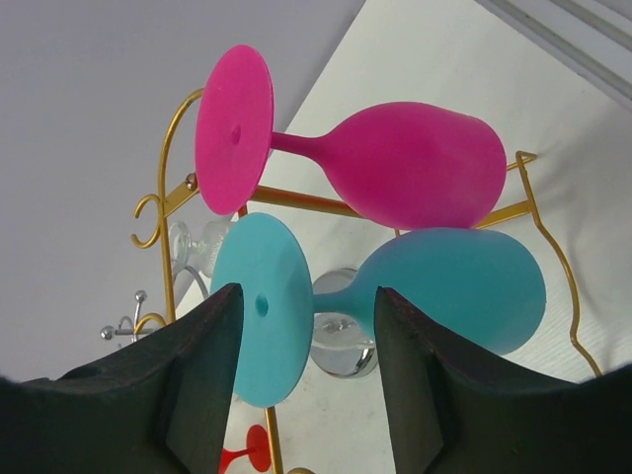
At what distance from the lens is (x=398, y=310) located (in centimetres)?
11.3

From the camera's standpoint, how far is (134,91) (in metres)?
0.578

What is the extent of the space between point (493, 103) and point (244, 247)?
1.262 feet

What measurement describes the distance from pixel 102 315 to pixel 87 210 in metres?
0.314

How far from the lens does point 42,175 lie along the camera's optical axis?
60.9 cm

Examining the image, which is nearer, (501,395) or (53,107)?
(501,395)

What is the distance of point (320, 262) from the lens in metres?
0.641

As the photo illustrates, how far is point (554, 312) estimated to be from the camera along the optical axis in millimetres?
396

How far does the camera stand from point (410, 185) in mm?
227

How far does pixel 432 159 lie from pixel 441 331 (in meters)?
0.148

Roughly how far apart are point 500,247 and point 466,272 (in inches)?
1.38

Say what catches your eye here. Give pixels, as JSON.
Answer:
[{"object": "teal glass", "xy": [452, 286]}, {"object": "pink glass", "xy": [405, 163]}]

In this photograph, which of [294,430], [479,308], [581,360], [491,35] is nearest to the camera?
[479,308]

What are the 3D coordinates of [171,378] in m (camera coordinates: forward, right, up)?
(0.073, -0.025, -0.024)

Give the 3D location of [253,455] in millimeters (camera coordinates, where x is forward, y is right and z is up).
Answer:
(727, -107, -373)

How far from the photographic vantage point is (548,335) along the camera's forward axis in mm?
398

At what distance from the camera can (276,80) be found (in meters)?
0.662

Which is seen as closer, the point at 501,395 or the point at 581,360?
the point at 501,395
